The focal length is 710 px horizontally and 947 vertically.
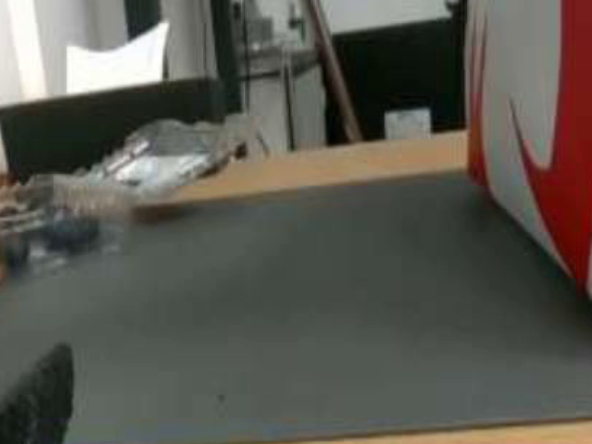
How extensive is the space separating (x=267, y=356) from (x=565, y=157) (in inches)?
5.45

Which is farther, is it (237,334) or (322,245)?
(322,245)

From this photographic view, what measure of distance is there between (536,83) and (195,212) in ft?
1.018

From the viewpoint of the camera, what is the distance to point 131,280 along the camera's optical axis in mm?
422

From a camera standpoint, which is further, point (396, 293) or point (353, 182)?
point (353, 182)

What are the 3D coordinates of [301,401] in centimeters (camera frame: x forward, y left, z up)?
(25.1, -0.2, -4.9)

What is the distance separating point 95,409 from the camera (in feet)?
0.885

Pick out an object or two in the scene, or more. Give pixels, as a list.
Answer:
- clear tray (37, 212)

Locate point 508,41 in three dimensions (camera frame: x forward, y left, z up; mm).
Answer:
(368, -109, 68)

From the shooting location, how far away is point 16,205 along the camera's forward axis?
51.5cm

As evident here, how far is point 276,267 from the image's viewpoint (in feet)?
1.309

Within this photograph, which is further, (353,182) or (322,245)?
(353,182)

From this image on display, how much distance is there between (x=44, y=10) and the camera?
88.0 cm

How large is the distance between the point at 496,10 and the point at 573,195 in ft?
0.393

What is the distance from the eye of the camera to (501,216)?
432mm

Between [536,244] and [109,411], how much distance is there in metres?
0.227

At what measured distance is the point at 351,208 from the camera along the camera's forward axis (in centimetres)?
50.6

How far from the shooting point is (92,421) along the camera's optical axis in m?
0.262
